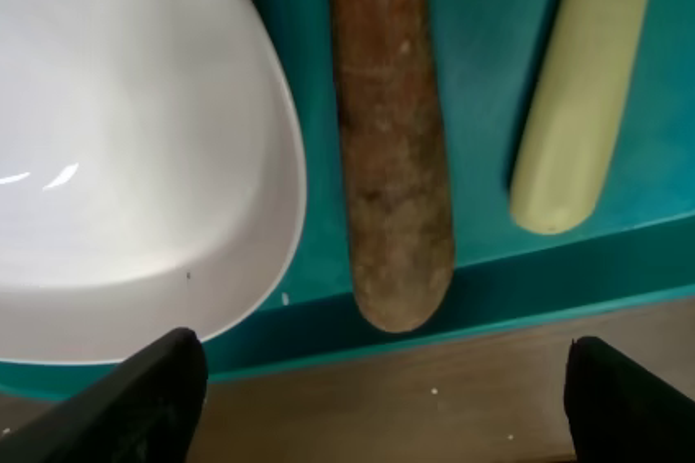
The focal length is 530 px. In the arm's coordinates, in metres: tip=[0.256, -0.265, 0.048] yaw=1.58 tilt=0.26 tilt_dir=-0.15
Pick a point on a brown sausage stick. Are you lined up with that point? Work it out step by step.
Brown sausage stick: at (394, 156)
Spot straight below the gripper: (387, 242)
Gap right in the image ≈ 0.000 m
Gap up in the image ≈ 0.022 m
Image right, in the arm's axes = (cos(yaw), sin(yaw)) = (cos(1.58), sin(1.58)) = (-0.009, 1.000)
Image up, in the arm's axes = (-sin(yaw), cos(yaw)) = (-1.000, -0.009)
Move = gap right × image right + gap up × image up = 0.000 × (-0.009, 1.000) + 0.022 × (-1.000, -0.009) = (-0.022, 0.000) m
Goal = tip + move = (0.256, -0.265) + (-0.022, 0.000) = (0.234, -0.265) m
Distance to move = √((-0.022)² + 0.000²) = 0.022 m
Lined up (within 0.02 m)? 0.022 ≥ 0.02, so no
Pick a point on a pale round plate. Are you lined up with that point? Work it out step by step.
Pale round plate: at (84, 160)
Spot straight below the gripper: (387, 242)
Gap right in the image ≈ -0.078 m
Gap up in the image ≈ 0.002 m
Image right, in the arm's axes = (cos(yaw), sin(yaw)) = (cos(1.58), sin(1.58)) = (-0.009, 1.000)
Image up, in the arm's axes = (-sin(yaw), cos(yaw)) = (-1.000, -0.009)
Move = gap right × image right + gap up × image up = -0.078 × (-0.009, 1.000) + 0.002 × (-1.000, -0.009) = (-0.001, -0.078) m
Goal = tip + move = (0.256, -0.265) + (-0.001, -0.078) = (0.255, -0.343) m
Distance to move = √((-0.001)² + (-0.078)²) = 0.078 m
Lined up (within 0.02 m)? 0.078 ≥ 0.02, so no
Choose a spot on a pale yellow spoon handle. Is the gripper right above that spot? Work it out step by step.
Pale yellow spoon handle: at (590, 53)
Spot straight below the gripper: (387, 242)
Gap right in the image ≈ 0.038 m
Gap up in the image ≈ 0.037 m
Image right, in the arm's axes = (cos(yaw), sin(yaw)) = (cos(1.58), sin(1.58)) = (-0.009, 1.000)
Image up, in the arm's axes = (-sin(yaw), cos(yaw)) = (-1.000, -0.009)
Move = gap right × image right + gap up × image up = 0.038 × (-0.009, 1.000) + 0.037 × (-1.000, -0.009) = (-0.037, 0.038) m
Goal = tip + move = (0.256, -0.265) + (-0.037, 0.038) = (0.219, -0.227) m
Distance to move = √((-0.037)² + 0.038²) = 0.053 m
Lined up (within 0.02 m)? 0.053 ≥ 0.02, so no
